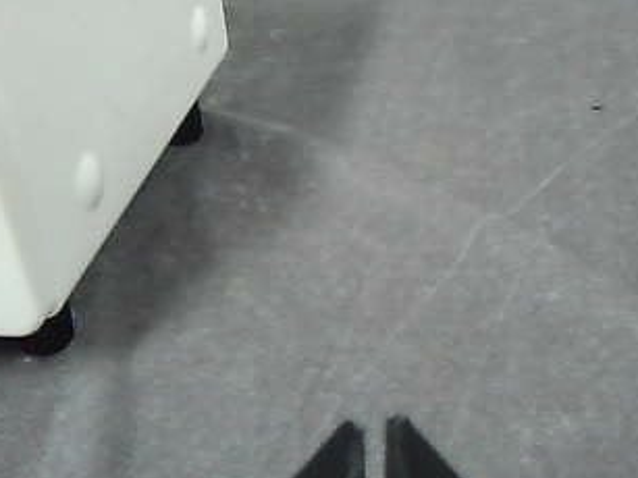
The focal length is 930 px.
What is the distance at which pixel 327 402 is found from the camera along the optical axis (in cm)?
28.9

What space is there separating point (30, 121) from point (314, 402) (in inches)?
4.60

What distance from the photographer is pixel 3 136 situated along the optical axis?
25.2cm

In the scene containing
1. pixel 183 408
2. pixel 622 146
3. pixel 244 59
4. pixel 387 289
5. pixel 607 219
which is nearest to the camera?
pixel 183 408

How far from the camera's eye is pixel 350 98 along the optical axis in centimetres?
45.5

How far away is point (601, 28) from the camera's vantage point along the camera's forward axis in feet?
1.64

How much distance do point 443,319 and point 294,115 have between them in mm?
163

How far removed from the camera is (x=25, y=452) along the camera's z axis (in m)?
0.28

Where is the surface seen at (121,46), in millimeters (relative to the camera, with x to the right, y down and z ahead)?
(-66, -64, 317)

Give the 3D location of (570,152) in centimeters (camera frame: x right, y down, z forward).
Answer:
(10.8, -3.7, 39.9)

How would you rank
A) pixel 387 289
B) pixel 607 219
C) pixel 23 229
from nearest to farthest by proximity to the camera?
pixel 23 229
pixel 387 289
pixel 607 219

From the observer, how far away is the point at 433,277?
13.22 inches

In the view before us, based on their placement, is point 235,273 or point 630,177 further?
point 630,177

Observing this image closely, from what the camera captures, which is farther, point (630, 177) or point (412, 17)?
point (412, 17)

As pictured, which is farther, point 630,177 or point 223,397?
point 630,177

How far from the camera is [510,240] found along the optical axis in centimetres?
35.0

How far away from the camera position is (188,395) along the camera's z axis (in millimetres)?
297

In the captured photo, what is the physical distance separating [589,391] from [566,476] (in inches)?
1.37

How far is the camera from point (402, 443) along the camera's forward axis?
0.11 meters

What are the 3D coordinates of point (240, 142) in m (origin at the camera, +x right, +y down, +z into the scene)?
(-0.036, -0.044, 0.427)

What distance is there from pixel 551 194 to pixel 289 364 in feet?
0.45

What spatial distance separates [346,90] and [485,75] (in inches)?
2.76

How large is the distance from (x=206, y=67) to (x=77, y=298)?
0.12 metres
